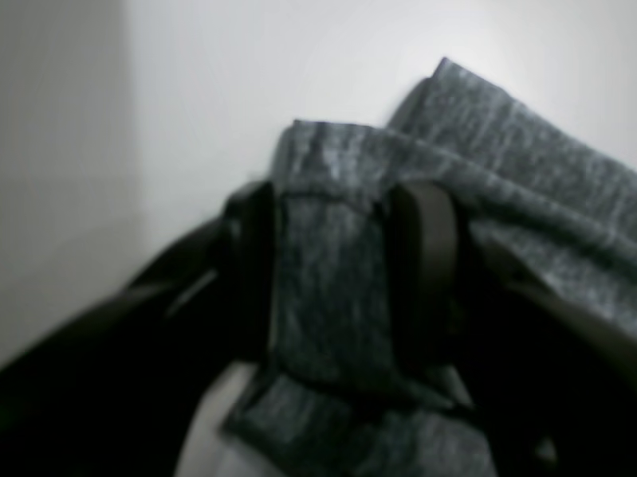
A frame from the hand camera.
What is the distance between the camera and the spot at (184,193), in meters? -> 0.126
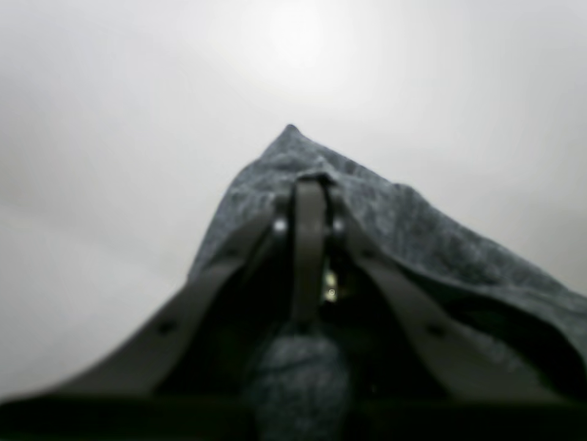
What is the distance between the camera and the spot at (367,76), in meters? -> 0.149
